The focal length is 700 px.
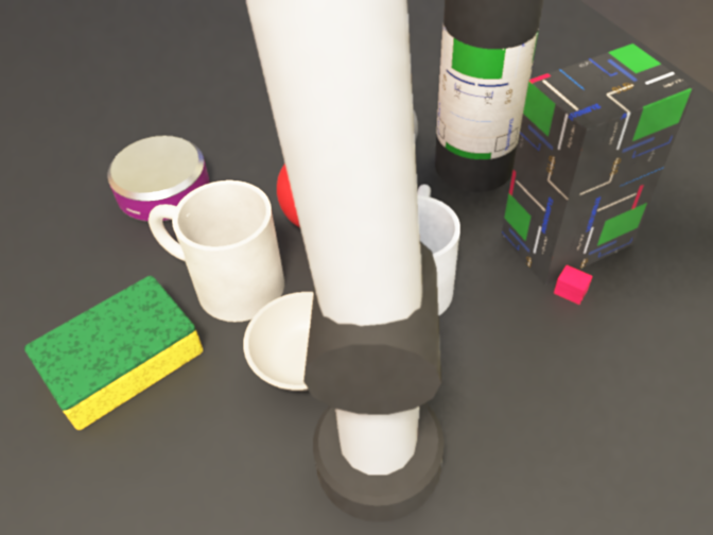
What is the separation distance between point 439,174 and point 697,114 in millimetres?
286

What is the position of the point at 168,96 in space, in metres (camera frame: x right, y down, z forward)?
(-0.202, -0.184, 0.756)

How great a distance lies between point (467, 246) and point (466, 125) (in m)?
0.103

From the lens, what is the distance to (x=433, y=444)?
446 millimetres

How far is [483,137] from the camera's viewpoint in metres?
0.594

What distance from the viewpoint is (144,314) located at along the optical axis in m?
0.524

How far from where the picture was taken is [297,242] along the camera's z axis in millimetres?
611

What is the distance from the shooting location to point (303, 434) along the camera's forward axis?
19.39 inches

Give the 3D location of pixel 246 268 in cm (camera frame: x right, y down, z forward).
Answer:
(-8.1, 0.0, 51.5)

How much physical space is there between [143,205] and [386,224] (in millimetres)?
399

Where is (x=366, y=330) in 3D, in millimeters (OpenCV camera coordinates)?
(5, 28, 310)

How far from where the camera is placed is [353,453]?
42.2cm

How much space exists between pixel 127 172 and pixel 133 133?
108 mm

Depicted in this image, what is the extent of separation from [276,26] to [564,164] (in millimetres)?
324

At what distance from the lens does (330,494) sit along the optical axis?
447mm

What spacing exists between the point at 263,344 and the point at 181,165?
200 millimetres

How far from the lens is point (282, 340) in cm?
54.0

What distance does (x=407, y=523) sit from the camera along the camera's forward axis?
17.66 inches
